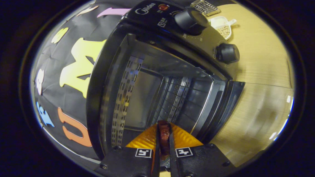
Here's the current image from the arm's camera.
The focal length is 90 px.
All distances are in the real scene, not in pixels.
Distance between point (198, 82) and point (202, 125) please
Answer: 91 mm.
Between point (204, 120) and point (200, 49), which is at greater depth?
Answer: Point (204, 120).
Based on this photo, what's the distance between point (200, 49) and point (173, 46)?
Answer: 29 mm.
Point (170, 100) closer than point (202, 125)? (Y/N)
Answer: N.
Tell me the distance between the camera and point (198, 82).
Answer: 156 mm.
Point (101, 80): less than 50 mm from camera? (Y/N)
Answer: N.
